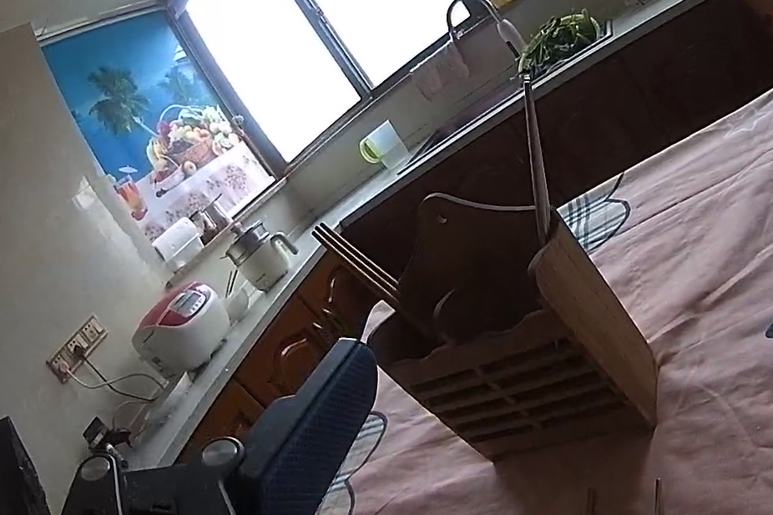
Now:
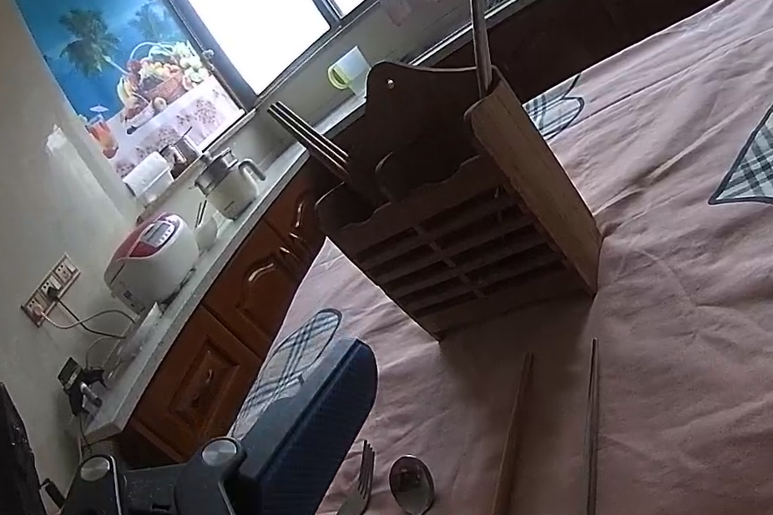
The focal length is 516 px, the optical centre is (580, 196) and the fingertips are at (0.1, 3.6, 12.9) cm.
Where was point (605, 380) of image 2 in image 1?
out of view
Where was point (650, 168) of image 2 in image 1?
[704, 292]
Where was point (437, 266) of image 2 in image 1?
[496, 402]
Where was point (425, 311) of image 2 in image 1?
[481, 438]
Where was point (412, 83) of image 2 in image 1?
[468, 222]
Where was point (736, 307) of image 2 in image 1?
out of view
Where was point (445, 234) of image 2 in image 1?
[506, 377]
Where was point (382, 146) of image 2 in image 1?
[439, 286]
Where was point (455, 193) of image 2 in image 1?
[517, 343]
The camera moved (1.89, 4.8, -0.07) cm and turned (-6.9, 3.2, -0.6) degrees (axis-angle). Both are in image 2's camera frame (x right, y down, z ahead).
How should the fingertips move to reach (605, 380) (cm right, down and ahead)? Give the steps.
Match in image 1: out of view, so can't triangulate
Depth by eye ≈ 25.2 cm
Right of the camera ≈ 1.3 cm
Down from the camera ≈ 9.4 cm
From the fingertips = (right, down, depth) − fingertips = (1.3, 9.4, 25.2) − (0.1, 3.6, 12.9) = (1.2, 5.8, 12.3) cm
Would the fingertips close on that exact spot? no
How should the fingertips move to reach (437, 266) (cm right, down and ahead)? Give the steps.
Match in image 1: (496, 402)
Lens distortion: too large to triangulate
Depth by eye ≈ 31.7 cm
Right of the camera ≈ -9.0 cm
Down from the camera ≈ 4.5 cm
From the fingertips = (right, down, depth) − fingertips = (-9.0, 4.5, 31.7) − (0.1, 3.6, 12.9) = (-9.1, 0.9, 18.8) cm
Would the fingertips close on that exact spot? no
